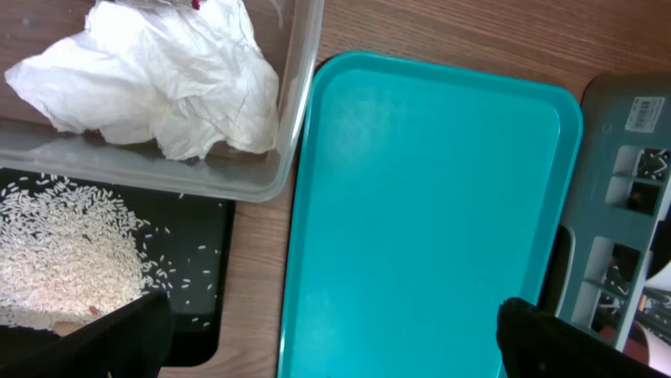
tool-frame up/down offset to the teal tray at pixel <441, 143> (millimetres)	down: 40
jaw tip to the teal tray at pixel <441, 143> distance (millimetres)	294
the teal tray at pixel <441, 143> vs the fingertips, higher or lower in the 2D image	higher
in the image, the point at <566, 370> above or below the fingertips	below
